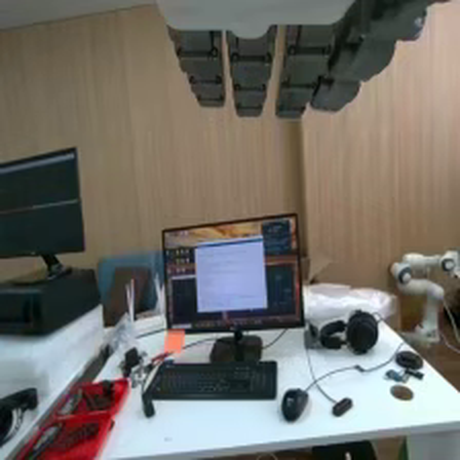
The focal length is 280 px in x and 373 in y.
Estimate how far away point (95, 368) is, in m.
1.196
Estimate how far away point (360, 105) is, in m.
2.422
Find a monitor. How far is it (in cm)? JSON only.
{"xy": [239, 276], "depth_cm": 107.0}
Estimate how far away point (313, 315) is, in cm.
110.1
